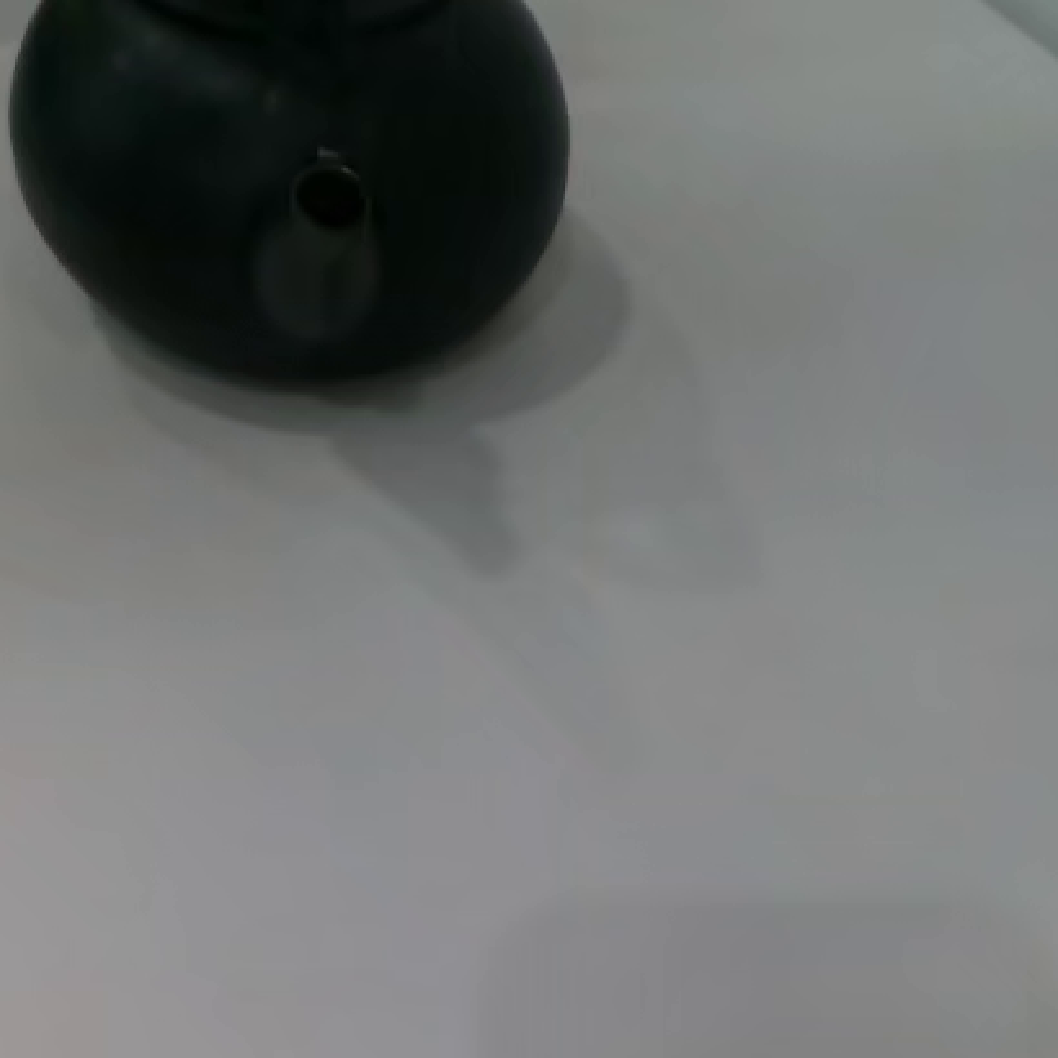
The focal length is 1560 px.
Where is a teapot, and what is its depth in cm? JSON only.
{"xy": [321, 212], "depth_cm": 28.6}
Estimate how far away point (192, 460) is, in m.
0.367
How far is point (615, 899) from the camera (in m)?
0.291
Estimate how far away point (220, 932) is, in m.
0.279
